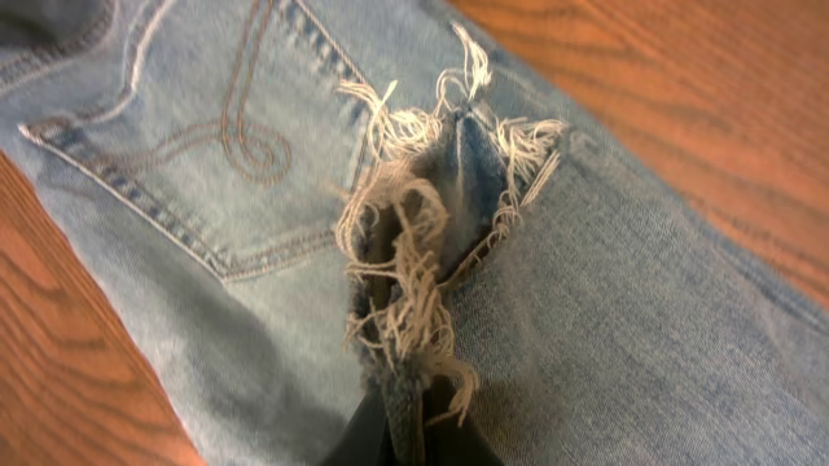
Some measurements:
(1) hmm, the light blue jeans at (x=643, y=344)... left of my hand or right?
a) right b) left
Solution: a)
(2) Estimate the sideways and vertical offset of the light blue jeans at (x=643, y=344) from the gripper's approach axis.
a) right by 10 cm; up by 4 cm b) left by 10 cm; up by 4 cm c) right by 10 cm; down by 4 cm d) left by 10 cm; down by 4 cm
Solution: c)
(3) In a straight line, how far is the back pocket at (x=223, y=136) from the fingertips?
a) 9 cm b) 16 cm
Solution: b)
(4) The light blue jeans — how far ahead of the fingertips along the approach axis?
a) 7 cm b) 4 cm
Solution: a)
